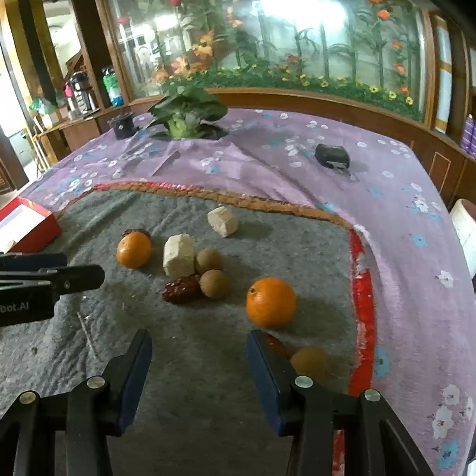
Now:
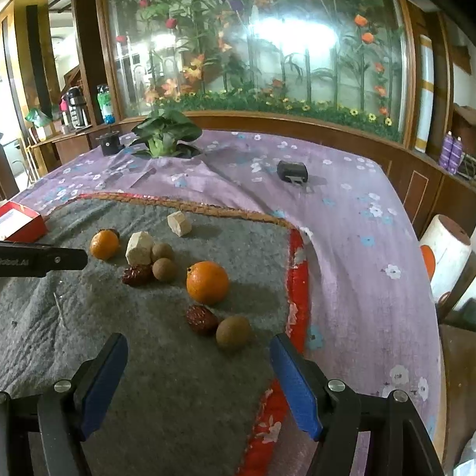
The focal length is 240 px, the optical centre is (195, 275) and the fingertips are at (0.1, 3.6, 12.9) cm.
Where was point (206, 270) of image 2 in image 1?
[272, 290]
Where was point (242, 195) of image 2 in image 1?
[288, 185]
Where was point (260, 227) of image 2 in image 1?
[316, 226]
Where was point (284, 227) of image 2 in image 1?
[342, 227]
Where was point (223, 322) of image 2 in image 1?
[297, 355]
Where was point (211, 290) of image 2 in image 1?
[279, 314]
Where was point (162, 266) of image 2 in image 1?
[214, 280]
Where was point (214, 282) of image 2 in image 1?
[282, 305]
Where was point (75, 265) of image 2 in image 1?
[93, 286]
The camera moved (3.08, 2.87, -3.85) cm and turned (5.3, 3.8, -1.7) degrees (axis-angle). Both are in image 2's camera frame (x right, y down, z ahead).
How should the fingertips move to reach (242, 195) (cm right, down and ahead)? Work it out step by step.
Match in image 1: (288, 185)
Lens distortion: too large to triangulate
Depth ≈ 31.2 cm
Right of the camera ≈ 6.4 cm
Down from the camera ≈ -10.9 cm
From the fingertips = (right, down, depth) − fingertips = (6.4, -10.9, 31.2) − (0.1, 3.6, 12.9) = (6.3, -14.5, 18.3) cm
Between the fingers? no
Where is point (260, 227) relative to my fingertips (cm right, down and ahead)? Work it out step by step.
Match in image 1: (316, 226)
Lens distortion: too large to triangulate
Depth ≈ 25.6 cm
Right of the camera ≈ 7.1 cm
Down from the camera ≈ -5.3 cm
From the fingertips = (right, down, depth) − fingertips = (7.1, -5.3, 25.6) − (0.1, 3.6, 12.9) = (7.0, -8.9, 12.7) cm
Between the fingers? no
